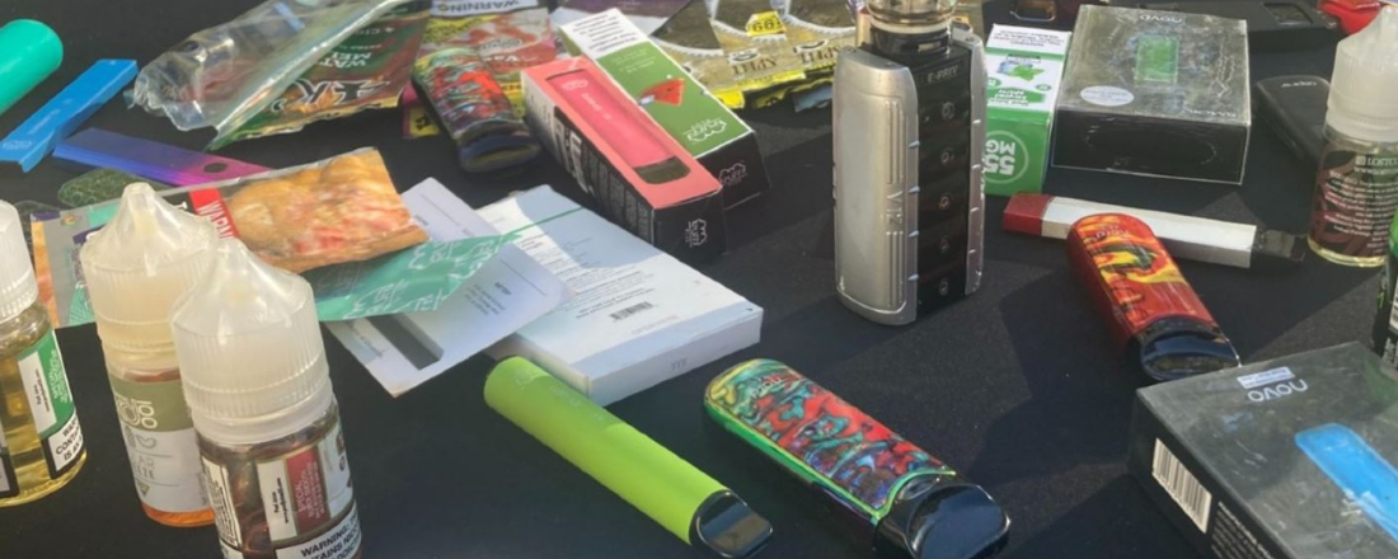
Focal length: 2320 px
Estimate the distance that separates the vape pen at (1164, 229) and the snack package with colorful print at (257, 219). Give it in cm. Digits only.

27.6

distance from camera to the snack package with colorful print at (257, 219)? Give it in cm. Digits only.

69.6

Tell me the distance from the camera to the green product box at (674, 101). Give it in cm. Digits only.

76.4

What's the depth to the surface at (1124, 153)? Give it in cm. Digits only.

75.6

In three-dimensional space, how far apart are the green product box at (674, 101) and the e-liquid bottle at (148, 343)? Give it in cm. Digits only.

23.6

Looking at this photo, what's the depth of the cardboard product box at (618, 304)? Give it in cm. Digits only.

67.4

